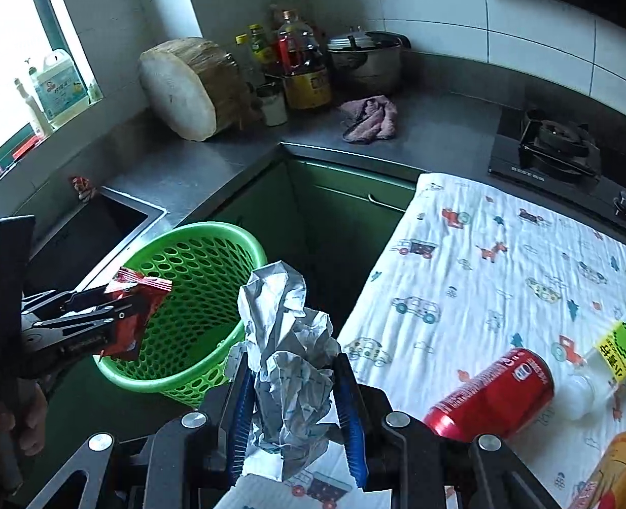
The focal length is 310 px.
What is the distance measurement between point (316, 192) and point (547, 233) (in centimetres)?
50.4

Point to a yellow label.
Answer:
(618, 350)

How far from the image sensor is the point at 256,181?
65.5 cm

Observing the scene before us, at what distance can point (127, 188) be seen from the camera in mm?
685

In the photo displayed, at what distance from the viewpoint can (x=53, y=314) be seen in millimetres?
203

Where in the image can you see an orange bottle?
[607, 482]

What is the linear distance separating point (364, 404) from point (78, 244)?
89.7 centimetres

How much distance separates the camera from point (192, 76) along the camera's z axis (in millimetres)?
574

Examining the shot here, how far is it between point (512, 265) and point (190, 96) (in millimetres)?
727

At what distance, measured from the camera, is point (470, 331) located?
28.3 cm

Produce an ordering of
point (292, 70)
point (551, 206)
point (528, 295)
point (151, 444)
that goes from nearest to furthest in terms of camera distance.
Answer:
point (151, 444)
point (528, 295)
point (551, 206)
point (292, 70)

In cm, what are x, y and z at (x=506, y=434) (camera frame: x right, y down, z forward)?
(14.2, 12.3, 16.3)

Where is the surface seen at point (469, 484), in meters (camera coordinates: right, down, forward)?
(0.042, 0.057, 0.056)

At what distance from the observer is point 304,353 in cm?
10.1

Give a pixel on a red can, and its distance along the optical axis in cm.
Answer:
[491, 396], 18.2 cm

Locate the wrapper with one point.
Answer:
(132, 334)

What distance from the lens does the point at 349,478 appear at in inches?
8.14

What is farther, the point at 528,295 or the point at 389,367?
the point at 528,295

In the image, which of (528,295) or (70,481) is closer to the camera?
(70,481)

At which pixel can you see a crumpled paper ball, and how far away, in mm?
[288, 345], 98 mm

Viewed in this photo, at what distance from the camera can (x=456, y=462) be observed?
62 millimetres

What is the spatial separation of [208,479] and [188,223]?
53.0 cm

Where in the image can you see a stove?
[552, 152]
